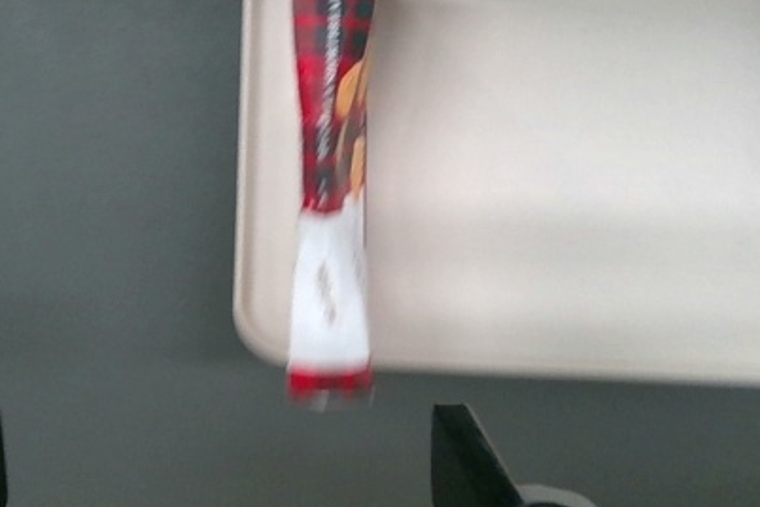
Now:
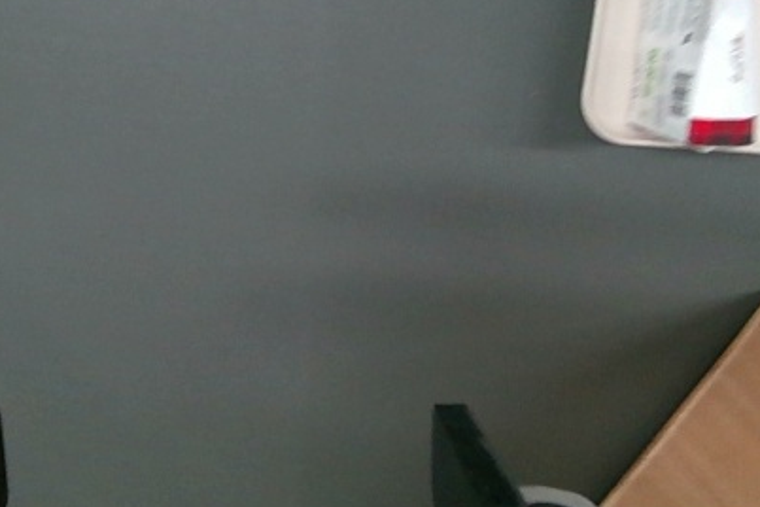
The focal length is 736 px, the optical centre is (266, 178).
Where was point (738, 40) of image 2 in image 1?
[323, 272]
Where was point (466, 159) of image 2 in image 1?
[107, 380]
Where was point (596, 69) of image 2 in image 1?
[248, 271]
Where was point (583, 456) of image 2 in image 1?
out of view
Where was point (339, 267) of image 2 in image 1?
out of view
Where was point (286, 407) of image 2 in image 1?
out of view
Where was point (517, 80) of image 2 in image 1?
[157, 285]
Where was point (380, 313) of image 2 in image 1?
out of view
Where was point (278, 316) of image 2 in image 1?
out of view
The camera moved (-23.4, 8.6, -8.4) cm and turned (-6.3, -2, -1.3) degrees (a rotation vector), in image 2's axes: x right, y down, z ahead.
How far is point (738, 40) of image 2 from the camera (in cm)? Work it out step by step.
Match in image 1: (323, 272)
Lens distortion: small
With the camera's turn undone = (323, 272) rotated by (6.3, 2, 1.3) degrees = (347, 192)
Shift in x = 347 - 738 = -391 px
Pixels from centre = 347 - 266 = 81 px
Depth = (focal length · move right - pixels from centre · move ahead) / shift = (736 · (-23.4) - 81 · (-8.4)) / (-391) = (-17222.4 - (-680.4)) / (-391) = -16542 / (-391) = 42.3 cm
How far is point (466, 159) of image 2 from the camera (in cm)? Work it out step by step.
Match in image 1: (107, 380)
Lens distortion: small
With the camera's turn undone = (107, 380) rotated by (6.3, 2, 1.3) degrees = (134, 291)
Shift in x = 134 - 466 = -332 px
Pixels from centre = 134 - 266 = -132 px
Depth = (focal length · move right - pixels from centre · move ahead) / shift = (736 · (-23.4) - (-132) · (-8.4)) / (-332) = (-17222.4 - 1108.8) / (-332) = -18331.2 / (-332) = 55.2 cm
